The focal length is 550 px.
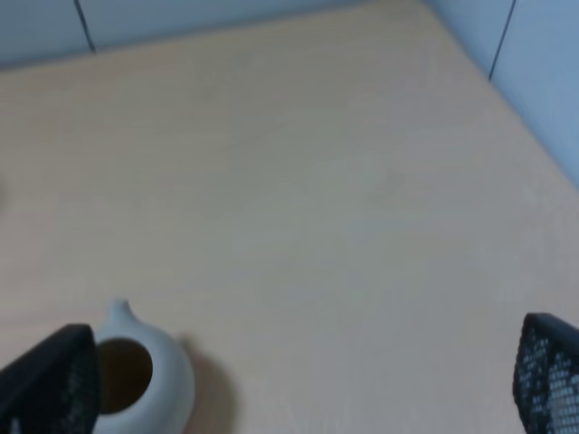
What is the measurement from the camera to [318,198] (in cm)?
49.9

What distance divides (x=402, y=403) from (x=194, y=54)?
44.3cm

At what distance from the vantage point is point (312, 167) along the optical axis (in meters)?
0.523

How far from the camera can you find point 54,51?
63.6cm

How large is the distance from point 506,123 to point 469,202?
0.118 m

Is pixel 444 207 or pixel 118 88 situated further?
pixel 118 88

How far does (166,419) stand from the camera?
329mm

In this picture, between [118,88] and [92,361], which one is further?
[118,88]

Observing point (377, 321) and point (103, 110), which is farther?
point (103, 110)

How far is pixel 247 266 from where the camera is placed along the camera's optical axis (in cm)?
45.4

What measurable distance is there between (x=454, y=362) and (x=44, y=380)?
0.360 meters

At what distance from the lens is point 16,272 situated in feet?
1.485

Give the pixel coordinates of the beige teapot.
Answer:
(146,374)

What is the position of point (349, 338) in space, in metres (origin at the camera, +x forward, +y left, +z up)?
(0.414, -0.044, -0.091)

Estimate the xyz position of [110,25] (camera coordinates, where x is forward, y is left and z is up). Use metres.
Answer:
(0.633, 0.205, 0.218)

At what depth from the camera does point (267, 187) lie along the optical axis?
50.8 cm

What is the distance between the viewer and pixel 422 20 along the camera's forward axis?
2.209ft

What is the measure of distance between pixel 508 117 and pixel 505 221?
139mm
